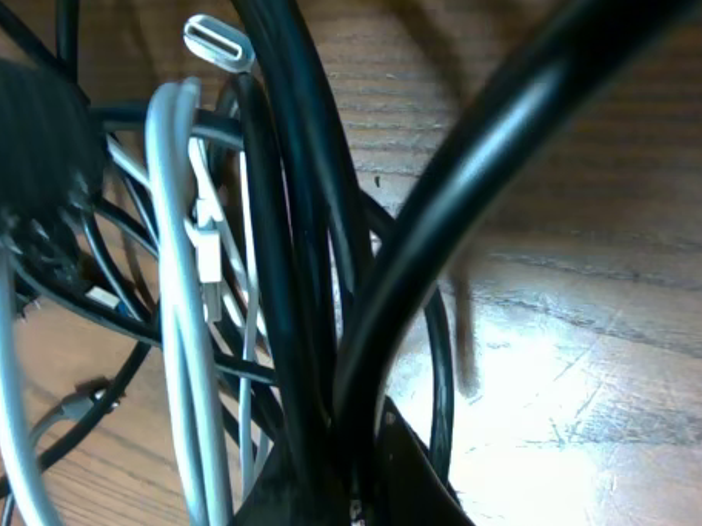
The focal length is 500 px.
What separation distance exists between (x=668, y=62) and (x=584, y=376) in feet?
0.226

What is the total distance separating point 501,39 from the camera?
0.103 m

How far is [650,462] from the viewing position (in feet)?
0.391

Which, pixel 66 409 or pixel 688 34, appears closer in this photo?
pixel 688 34

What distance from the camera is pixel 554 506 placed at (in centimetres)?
13.2

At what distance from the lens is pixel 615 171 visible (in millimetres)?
104

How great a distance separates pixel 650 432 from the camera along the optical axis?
117mm

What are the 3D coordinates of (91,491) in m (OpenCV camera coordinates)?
(-0.114, 0.100, 0.214)

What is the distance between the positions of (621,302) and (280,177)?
0.261ft

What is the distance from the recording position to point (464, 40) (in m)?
0.106

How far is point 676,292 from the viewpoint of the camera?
4.16 inches

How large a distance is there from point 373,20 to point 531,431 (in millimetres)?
107

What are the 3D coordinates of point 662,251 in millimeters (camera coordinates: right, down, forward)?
(64, -2, 105)

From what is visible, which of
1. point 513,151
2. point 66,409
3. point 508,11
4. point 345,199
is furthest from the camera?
point 66,409

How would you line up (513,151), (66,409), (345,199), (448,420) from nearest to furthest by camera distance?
(513,151), (345,199), (448,420), (66,409)

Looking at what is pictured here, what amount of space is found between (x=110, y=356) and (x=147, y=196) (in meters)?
0.074

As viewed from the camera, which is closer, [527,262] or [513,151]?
[513,151]

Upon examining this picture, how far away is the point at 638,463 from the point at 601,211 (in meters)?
0.062

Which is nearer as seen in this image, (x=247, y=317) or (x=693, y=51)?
(x=693, y=51)

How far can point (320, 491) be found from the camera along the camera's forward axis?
67mm

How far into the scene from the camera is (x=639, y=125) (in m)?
0.100

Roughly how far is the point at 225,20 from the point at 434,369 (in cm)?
10.3

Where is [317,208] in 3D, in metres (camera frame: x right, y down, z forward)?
(-0.005, -0.009, 0.080)
